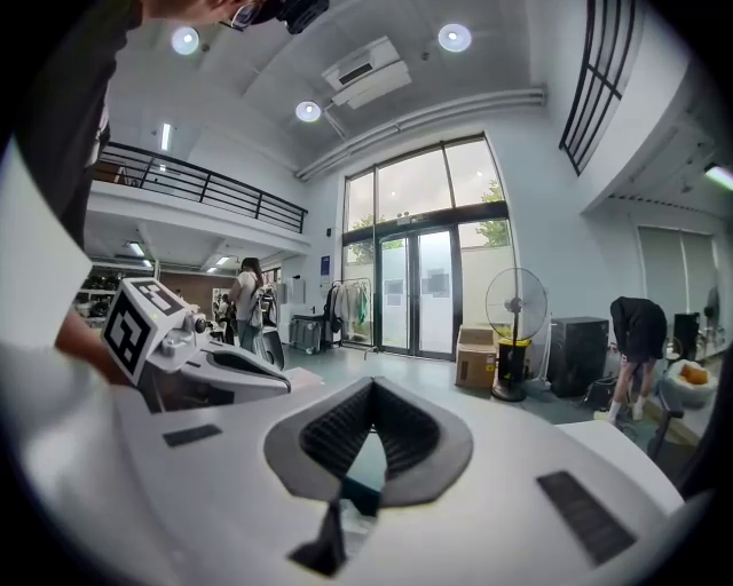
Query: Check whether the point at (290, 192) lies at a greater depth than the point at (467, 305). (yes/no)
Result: Yes.
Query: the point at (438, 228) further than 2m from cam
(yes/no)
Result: Yes.
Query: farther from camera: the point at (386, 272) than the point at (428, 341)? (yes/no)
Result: Yes.
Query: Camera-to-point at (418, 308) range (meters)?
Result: About 3.22m.
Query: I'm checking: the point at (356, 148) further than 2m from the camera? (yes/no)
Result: Yes.
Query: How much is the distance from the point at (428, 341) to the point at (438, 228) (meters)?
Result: About 2.14m, straight-line.
